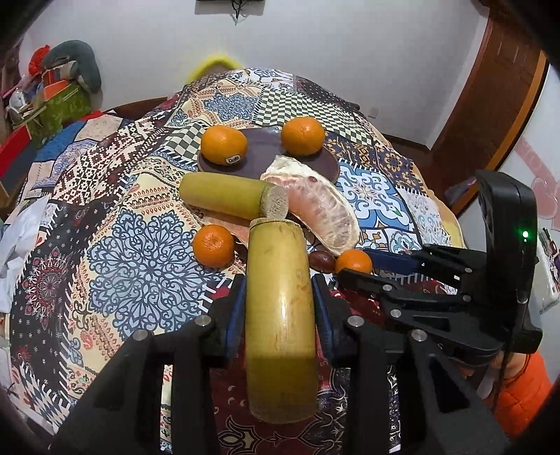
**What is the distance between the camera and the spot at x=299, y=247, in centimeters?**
I'd estimate 11.3 centimeters.

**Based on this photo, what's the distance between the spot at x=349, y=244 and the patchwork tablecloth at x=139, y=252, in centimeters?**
approx 19.8 centimeters

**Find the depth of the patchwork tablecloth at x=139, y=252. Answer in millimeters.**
The patchwork tablecloth at x=139, y=252 sits about 163 millimeters away.

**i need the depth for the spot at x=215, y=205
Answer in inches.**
Maybe 7.4 inches.

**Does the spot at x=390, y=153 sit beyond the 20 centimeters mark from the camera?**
yes

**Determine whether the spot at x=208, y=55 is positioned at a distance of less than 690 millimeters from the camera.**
no

